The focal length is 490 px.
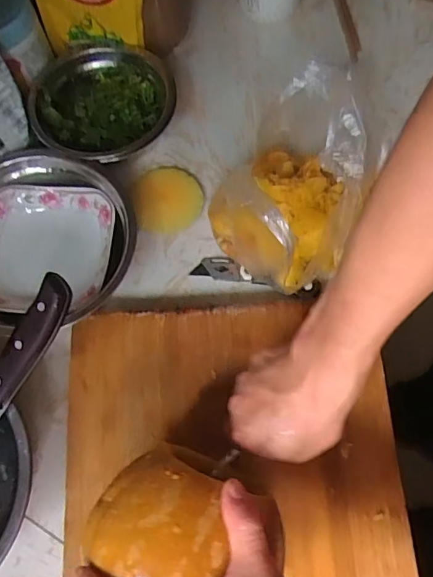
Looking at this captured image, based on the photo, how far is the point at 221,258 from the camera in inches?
22.04

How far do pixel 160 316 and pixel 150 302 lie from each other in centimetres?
4.7

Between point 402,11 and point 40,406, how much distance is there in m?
0.699

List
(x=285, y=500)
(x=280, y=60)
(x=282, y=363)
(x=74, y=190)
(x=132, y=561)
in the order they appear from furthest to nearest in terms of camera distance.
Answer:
(x=280, y=60) > (x=74, y=190) > (x=285, y=500) > (x=282, y=363) > (x=132, y=561)

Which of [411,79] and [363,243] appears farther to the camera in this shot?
[411,79]

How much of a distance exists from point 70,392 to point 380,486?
31.5 centimetres

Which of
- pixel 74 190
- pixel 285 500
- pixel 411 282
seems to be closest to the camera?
pixel 411 282

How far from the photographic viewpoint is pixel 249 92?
2.155 feet

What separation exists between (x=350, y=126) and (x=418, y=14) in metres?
0.368

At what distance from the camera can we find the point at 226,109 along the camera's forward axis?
2.134 feet

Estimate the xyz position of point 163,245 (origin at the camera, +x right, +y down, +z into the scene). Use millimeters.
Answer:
(-61, -48, 569)

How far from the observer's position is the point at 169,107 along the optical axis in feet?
1.899

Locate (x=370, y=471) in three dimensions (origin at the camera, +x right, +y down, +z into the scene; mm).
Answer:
(146, 173, 451)

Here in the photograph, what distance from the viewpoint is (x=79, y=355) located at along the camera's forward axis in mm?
499

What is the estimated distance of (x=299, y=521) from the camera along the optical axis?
1.429 feet

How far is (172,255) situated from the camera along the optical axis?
0.566m

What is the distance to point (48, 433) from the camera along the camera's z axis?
1.637ft

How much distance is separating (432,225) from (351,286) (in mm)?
62

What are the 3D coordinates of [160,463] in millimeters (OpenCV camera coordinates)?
(-40, 126, 345)

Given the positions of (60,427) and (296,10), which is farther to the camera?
(296,10)

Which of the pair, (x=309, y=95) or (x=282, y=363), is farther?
(x=309, y=95)

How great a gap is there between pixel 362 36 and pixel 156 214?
38.3cm

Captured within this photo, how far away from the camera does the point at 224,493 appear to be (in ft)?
1.029
